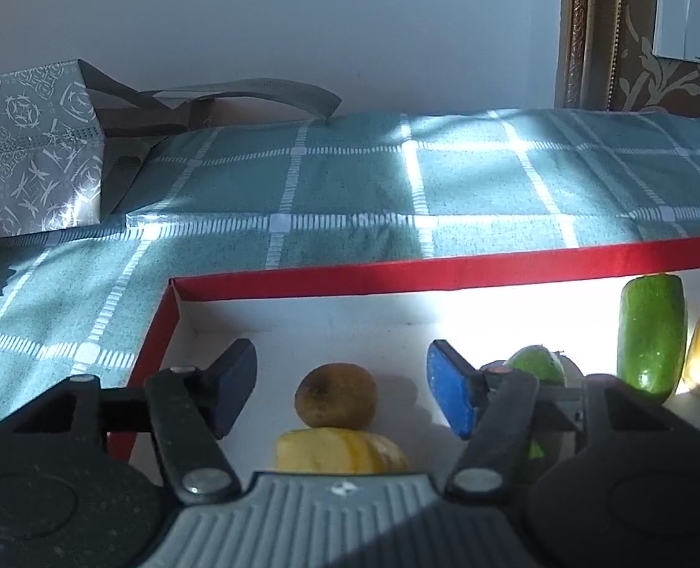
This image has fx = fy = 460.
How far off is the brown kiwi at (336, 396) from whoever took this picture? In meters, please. approx. 0.161 m
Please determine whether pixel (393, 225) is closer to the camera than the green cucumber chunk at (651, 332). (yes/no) no
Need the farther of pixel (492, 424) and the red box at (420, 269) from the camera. the red box at (420, 269)
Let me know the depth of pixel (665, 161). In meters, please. approx. 0.328 m
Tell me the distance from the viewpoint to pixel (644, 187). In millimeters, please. approx. 294 mm
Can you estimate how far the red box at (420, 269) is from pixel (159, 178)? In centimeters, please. approx. 23.7 cm
